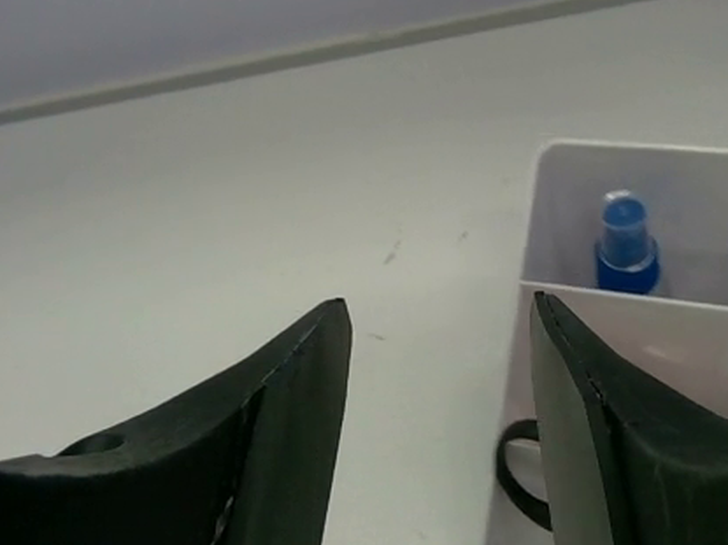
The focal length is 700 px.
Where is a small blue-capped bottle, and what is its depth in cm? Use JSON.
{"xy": [628, 267], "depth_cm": 24.1}
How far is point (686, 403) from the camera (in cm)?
8.9
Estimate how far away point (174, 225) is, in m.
0.465
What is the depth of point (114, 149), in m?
0.532
